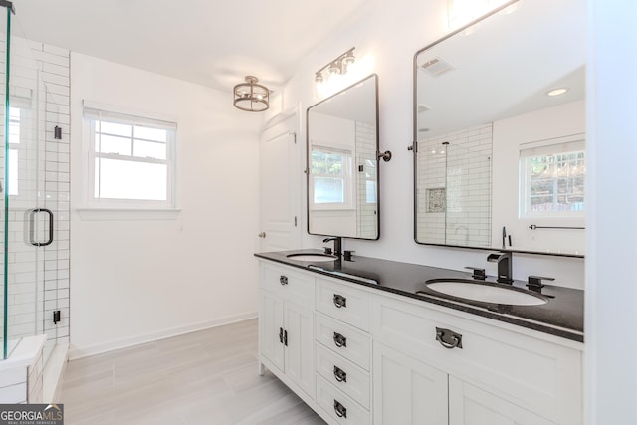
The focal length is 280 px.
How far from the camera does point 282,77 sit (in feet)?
9.68

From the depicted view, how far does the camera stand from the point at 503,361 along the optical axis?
0.85 meters

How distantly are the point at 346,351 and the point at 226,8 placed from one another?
234 cm

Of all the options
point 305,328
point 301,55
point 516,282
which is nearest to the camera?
point 516,282

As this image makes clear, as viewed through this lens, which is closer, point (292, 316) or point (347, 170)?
point (292, 316)

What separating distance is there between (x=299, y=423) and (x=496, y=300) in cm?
129

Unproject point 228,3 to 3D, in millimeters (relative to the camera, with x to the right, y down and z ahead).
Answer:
(-618, -1434, 1944)

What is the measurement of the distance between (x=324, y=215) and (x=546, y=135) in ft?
5.22

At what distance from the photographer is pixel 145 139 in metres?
2.85

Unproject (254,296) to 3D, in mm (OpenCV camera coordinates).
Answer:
(-774, 1008, 3418)

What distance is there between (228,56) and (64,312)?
2649 millimetres

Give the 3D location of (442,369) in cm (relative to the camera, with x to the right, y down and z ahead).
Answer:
(44, 56, 100)

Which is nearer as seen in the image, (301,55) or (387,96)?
(387,96)

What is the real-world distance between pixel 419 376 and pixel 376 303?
1.03 feet

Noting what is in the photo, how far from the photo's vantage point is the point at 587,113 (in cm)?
58

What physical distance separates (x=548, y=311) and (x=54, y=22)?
11.2 feet

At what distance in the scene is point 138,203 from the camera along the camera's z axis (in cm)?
279

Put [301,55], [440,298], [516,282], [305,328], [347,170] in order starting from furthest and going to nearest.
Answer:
[301,55]
[347,170]
[305,328]
[516,282]
[440,298]

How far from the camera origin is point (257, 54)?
2.55m

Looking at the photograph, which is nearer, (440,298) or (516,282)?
(440,298)

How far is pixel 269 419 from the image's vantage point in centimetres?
167

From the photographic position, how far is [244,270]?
11.0 feet

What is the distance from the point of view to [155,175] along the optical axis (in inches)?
114
